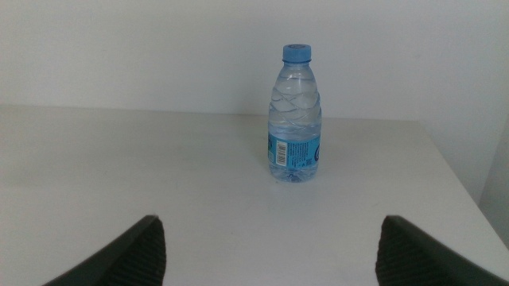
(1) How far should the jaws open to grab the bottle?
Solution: 2.4 inches
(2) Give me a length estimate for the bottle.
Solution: 6.4 inches
